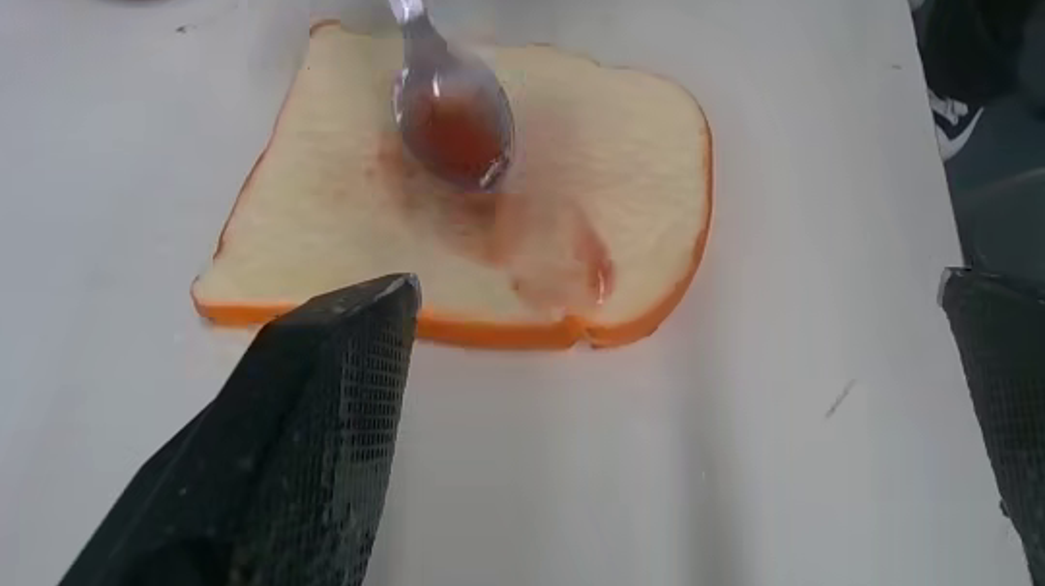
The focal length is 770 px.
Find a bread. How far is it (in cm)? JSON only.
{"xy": [604, 215], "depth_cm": 21.7}
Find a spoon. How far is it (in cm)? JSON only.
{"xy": [449, 103], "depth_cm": 19.4}
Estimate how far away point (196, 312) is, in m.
0.206
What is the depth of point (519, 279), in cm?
20.5
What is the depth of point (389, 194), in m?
0.218
